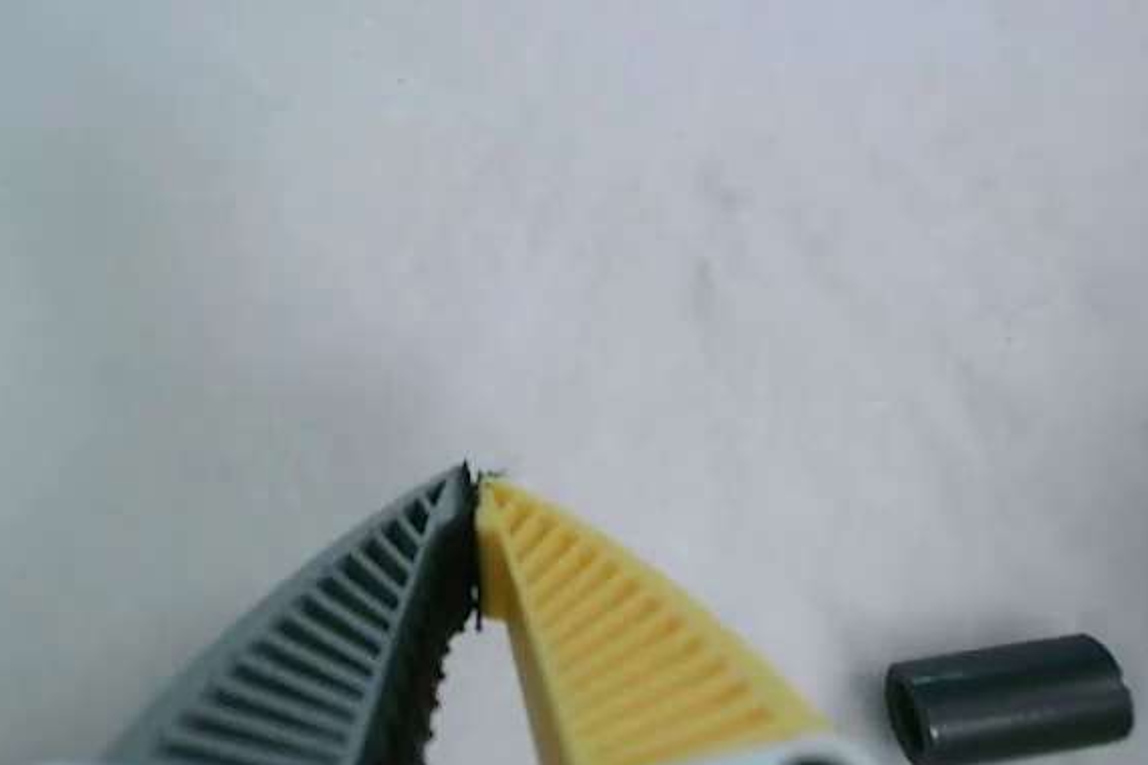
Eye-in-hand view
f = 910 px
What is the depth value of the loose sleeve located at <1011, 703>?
Estimated at 160 mm.
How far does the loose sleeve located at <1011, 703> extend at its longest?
It comes to about 41 mm.
